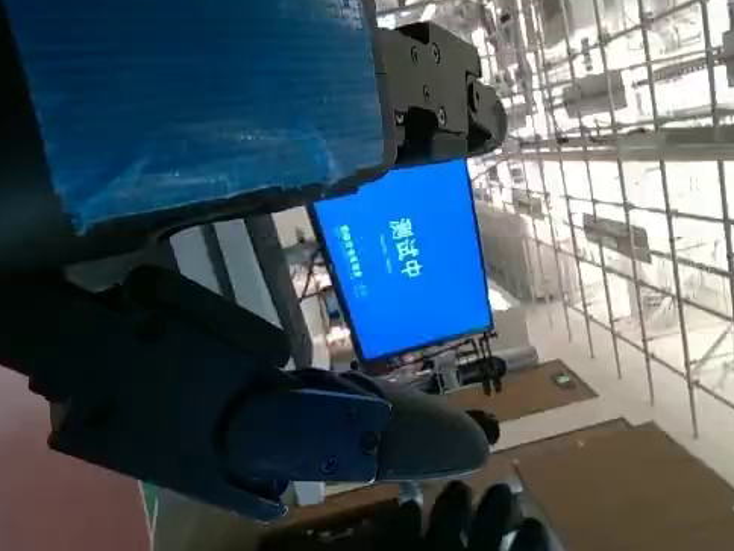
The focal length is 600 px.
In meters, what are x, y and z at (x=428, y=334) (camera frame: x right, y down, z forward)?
(0.142, 0.136, 1.358)

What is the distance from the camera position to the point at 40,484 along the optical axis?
28.4 cm

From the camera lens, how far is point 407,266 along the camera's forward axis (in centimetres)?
126.8

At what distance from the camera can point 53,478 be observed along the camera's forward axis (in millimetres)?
287

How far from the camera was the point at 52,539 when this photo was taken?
0.28 metres

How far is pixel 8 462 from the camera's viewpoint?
0.902 ft

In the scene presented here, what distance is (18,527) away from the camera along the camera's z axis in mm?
278

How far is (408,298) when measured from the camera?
130.6cm

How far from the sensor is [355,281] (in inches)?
49.62

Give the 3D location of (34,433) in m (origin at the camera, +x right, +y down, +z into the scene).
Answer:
(-0.153, 0.073, 0.278)

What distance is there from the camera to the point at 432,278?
50.99 inches
